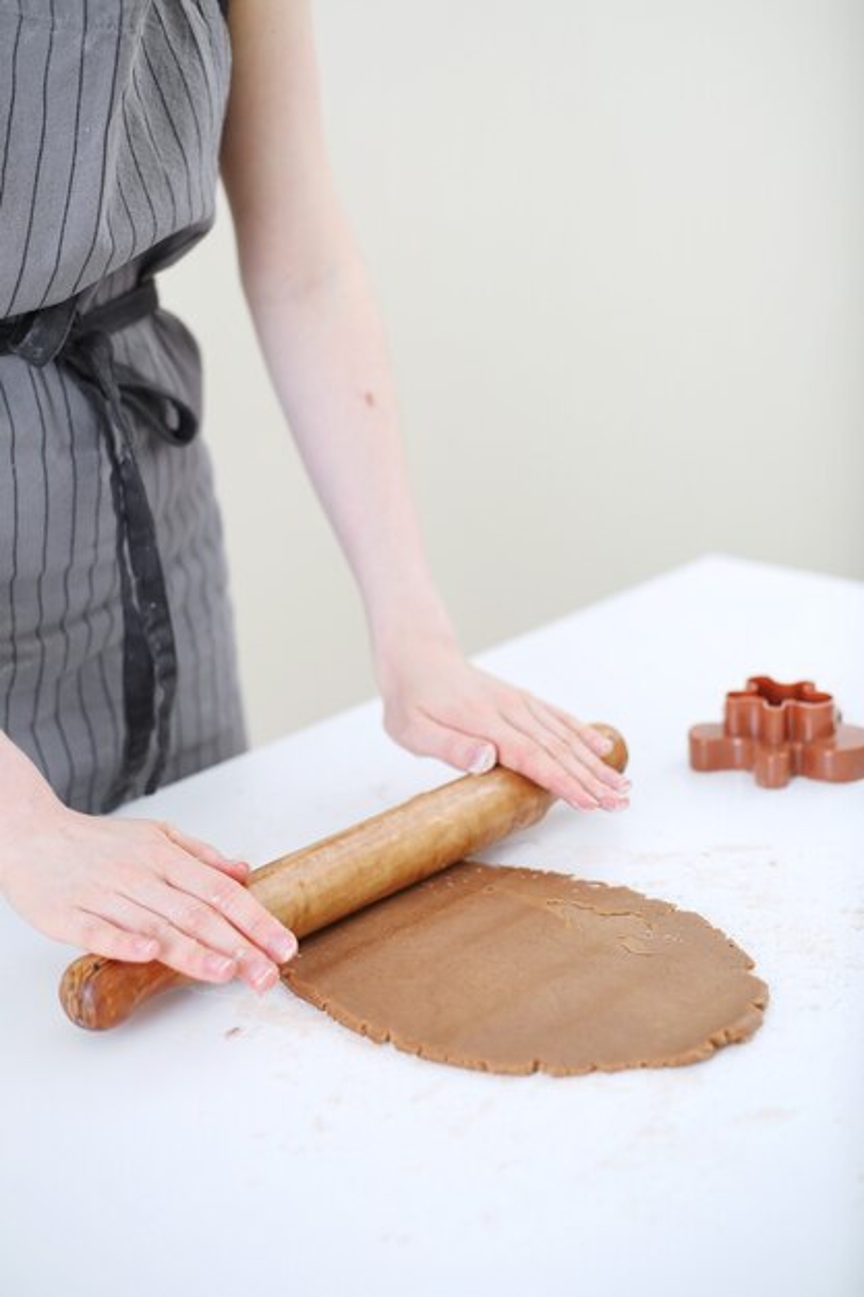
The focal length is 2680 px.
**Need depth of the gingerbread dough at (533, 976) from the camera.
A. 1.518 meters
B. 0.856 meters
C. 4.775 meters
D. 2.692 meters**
A

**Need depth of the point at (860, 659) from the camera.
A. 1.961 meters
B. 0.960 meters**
A

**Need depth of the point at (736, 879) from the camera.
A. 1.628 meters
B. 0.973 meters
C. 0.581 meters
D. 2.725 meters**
A

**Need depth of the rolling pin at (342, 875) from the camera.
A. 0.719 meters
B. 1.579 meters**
B

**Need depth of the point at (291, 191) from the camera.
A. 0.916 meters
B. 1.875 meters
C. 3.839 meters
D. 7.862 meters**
B

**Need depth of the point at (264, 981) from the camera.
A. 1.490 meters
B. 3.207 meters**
A

